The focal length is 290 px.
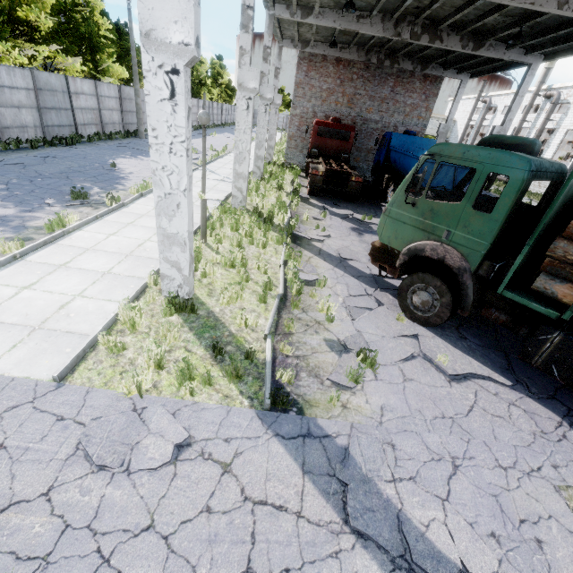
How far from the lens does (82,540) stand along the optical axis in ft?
8.86

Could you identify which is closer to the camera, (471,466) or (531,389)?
(471,466)

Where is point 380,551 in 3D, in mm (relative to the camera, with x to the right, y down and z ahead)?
(969, 2740, 2967)

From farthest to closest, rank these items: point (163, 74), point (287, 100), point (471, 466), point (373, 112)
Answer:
point (287, 100) → point (373, 112) → point (163, 74) → point (471, 466)

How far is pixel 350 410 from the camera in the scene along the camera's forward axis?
438cm

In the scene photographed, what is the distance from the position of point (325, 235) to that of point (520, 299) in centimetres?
682

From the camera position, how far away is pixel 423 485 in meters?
3.58

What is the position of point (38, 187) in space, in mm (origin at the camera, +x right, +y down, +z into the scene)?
(-9302, -3704, 10727)

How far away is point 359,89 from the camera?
2119 cm

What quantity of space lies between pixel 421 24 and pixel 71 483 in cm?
1973

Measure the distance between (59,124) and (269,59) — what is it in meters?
14.4

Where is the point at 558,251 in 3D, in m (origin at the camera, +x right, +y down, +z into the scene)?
(4.08, -0.53, 4.30)

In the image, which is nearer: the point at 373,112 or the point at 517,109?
the point at 517,109

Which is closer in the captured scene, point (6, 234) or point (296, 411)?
point (296, 411)

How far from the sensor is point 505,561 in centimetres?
305

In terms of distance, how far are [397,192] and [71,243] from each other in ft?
26.8

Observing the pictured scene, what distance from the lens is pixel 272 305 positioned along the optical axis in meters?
6.44

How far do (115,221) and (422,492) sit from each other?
33.3ft

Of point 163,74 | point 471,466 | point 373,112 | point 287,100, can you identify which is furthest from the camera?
point 287,100

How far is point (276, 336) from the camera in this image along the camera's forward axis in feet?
18.3

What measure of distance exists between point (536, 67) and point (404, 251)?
1585 centimetres

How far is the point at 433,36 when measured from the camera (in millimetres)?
13641

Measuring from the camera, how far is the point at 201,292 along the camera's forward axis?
21.3ft
